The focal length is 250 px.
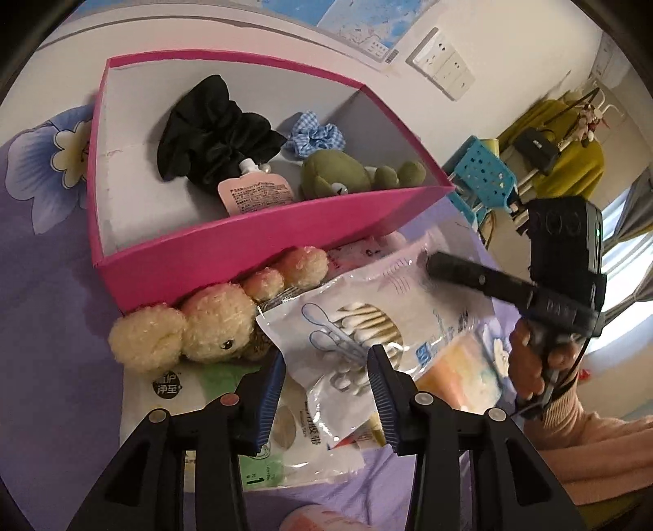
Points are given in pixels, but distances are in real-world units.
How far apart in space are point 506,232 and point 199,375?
1518 millimetres

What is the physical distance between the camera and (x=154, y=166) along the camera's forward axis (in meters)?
0.157

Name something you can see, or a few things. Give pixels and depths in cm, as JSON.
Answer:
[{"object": "blue checked scrunchie", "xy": [316, 137], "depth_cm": 25.3}, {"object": "pink pouch", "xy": [254, 192], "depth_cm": 16.4}, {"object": "cream plush", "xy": [203, 327], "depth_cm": 9.8}, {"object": "green plush", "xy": [338, 176], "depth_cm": 19.2}, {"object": "black scrunchie", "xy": [216, 127], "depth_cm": 15.4}, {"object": "pink box", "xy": [244, 245], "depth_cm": 9.7}]

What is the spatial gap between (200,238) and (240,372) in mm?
82

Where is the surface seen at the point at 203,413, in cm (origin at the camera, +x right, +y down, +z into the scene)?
(-4.1, 4.1, 6.8)

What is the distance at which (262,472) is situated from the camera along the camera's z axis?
0.321 ft

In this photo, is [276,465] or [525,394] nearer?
[276,465]

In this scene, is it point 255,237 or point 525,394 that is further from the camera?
point 525,394

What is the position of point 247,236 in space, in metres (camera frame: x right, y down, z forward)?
(-0.030, -0.019, 0.090)

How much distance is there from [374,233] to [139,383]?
213 mm

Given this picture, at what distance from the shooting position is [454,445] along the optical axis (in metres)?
0.054

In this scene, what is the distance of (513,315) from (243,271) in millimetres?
502

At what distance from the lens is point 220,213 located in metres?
0.176

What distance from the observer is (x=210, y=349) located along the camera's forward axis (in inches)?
4.01

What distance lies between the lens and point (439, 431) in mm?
60

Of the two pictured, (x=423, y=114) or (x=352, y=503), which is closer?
(x=352, y=503)

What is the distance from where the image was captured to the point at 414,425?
68mm

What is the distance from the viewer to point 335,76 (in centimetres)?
20.5
